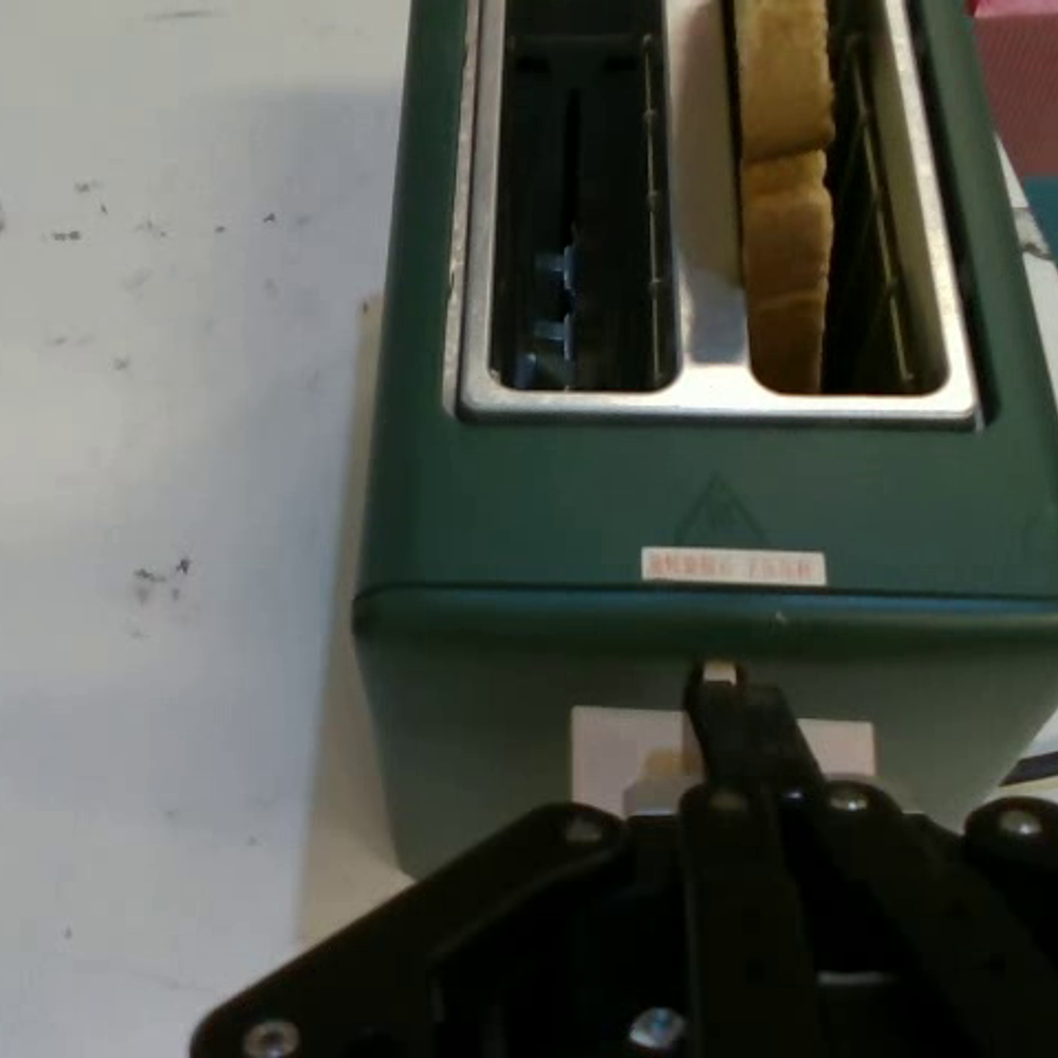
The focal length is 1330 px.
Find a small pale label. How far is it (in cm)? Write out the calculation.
Location: (664, 563)
Edge pixels: (642, 564), (824, 570)
Apparent span = √((824 − 642)² + (570 − 564)²) = 182 px
Real span ≈ 3.0 cm
Distance = focal length × real span ÷ apparent span = 1330 × 3.0 ÷ 182 = 21.9 cm
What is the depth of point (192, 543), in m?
0.421
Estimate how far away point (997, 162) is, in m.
0.277
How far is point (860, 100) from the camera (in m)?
0.302
